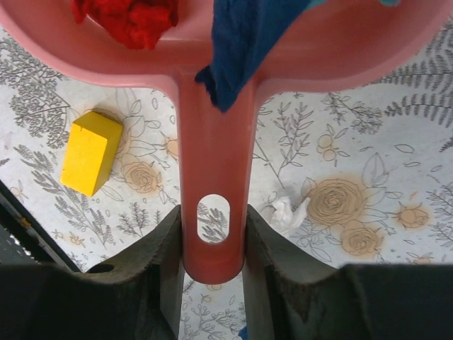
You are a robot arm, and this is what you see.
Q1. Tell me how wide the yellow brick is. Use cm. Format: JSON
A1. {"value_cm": 3.1}

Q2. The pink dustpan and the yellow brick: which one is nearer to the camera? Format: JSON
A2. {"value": "pink dustpan"}

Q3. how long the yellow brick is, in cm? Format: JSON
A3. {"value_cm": 5.5}

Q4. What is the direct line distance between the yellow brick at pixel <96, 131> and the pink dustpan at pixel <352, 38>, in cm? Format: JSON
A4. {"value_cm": 15.4}

